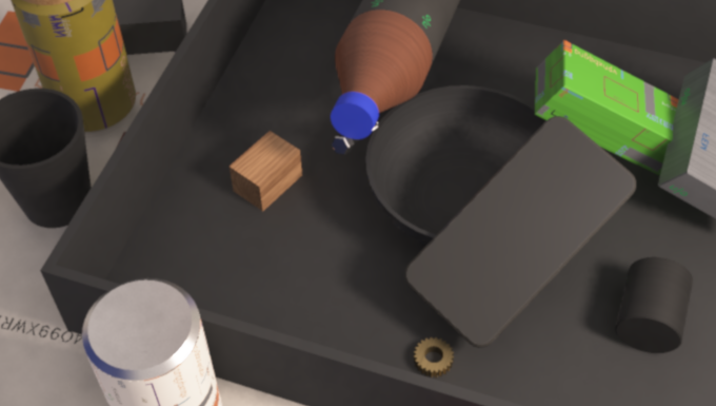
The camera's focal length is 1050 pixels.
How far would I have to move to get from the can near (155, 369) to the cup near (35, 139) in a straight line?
11 in
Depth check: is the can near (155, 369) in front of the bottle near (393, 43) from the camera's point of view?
Yep
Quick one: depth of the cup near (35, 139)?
30 in
